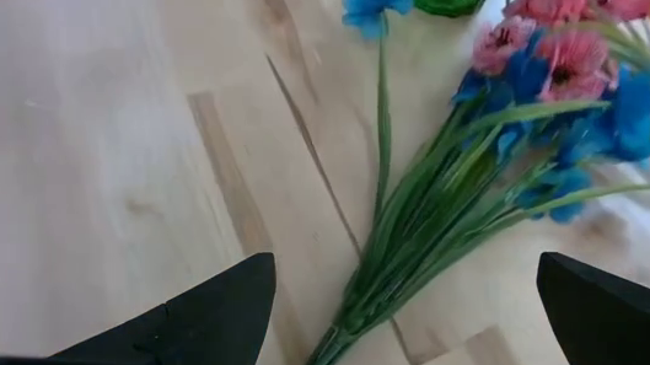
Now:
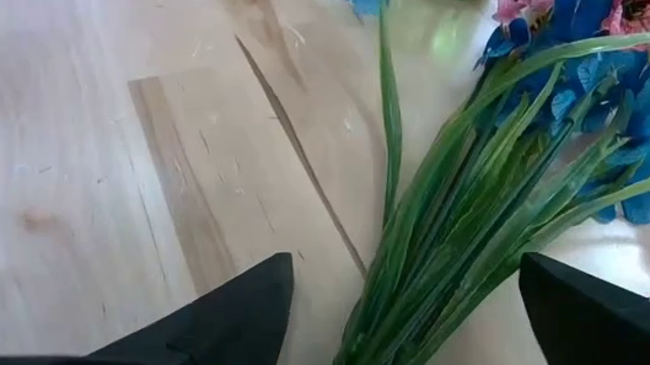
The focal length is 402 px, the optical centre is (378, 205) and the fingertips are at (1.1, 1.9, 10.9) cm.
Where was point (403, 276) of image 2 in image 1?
[384, 259]
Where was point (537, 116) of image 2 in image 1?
[487, 150]
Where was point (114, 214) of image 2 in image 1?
[188, 204]
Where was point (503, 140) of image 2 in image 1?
[460, 166]
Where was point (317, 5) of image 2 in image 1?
[331, 26]
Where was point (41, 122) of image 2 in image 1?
[130, 129]
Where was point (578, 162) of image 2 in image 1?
[515, 182]
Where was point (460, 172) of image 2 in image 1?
[428, 188]
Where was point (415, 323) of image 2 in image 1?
[389, 289]
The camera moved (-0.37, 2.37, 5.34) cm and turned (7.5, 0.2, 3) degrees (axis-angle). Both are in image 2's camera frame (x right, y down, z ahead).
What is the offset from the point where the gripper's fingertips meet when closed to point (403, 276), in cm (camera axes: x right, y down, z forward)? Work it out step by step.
Match in image 1: (384, 259)
Lens distortion: small
Corrected for the turn = (384, 259) rotated by (-7.5, -0.2, -3) degrees = (387, 313)
Shift in y = 313 - 276 = 37 px
Pixels from centre = 313 - 205 = 108 px
Depth = (focal length × move down - pixels from centre × move ahead) / shift = (402 × 2.37 - 108 × 5.34) / 37 = (952.74 - 576.72) / 37 = 376.02 / 37 = 10.2 cm
Right of the camera = (x - centre x) × depth / focal length = (403 - 378) × 10.2 / 402 = 0.6 cm
Down from the camera = (y - centre y) × depth / focal length = (276 - 205) × 10.2 / 402 = 1.8 cm
From the fingertips = (right, down, depth) - fingertips = (0.6, 1.8, 10.2) - (1.1, 1.9, 10.9) = (-0.5, -0.1, -0.7) cm
Between the fingers? yes
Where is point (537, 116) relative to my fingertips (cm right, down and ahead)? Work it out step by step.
Match in image 1: (487, 150)
Lens distortion: small
Corrected for the turn = (487, 150) rotated by (-7.5, -0.2, -3) degrees = (483, 197)
Shift in y = 197 - 116 = 81 px
Pixels from centre = 197 - 205 = -8 px
Depth = (focal length × move down - pixels from centre × move ahead) / shift = (402 × 2.37 - (-8) × 5.34) / 81 = (952.74 - (-42.72)) / 81 = 995.46 / 81 = 12.3 cm
Right of the camera = (x - centre x) × depth / focal length = (537 - 378) × 12.3 / 402 = 4.9 cm
Down from the camera = (y - centre y) × depth / focal length = (116 - 205) × 12.3 / 402 = -2.7 cm
From the fingertips = (right, down, depth) - fingertips = (4.9, -2.7, 12.3) - (1.1, 1.9, 10.9) = (3.8, -4.6, 1.4) cm
Between the fingers? no
